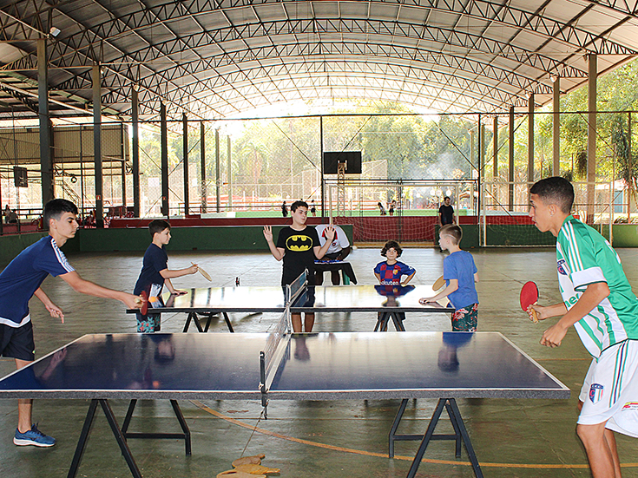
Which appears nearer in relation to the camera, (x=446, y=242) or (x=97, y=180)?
(x=446, y=242)

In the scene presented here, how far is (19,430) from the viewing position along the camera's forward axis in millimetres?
3955

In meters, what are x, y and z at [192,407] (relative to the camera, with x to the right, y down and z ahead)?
(-1.09, 1.45, 4.81)

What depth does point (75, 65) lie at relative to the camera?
25.5 meters

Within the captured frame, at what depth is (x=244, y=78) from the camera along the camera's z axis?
3315 centimetres

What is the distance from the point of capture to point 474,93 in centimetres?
3655

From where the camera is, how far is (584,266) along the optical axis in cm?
279

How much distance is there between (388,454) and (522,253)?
16.3 meters

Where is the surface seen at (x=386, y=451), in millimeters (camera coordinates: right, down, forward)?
(468, 1474, 3921)

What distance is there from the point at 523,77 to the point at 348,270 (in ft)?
86.4

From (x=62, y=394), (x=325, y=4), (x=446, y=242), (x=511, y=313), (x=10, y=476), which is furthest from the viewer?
(x=325, y=4)

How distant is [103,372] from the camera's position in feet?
10.1

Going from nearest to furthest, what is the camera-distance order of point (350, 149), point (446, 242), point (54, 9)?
point (446, 242), point (54, 9), point (350, 149)

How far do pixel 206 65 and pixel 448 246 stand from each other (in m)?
27.5

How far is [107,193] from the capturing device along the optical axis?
156 feet

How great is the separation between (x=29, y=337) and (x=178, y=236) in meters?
18.3

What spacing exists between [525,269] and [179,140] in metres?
51.3

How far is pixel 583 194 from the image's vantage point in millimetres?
28188

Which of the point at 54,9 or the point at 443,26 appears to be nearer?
the point at 54,9

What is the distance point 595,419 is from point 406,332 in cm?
146

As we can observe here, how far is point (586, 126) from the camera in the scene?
39.0 meters

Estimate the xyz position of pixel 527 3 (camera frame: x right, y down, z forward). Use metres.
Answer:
(7.87, -8.93, 21.54)
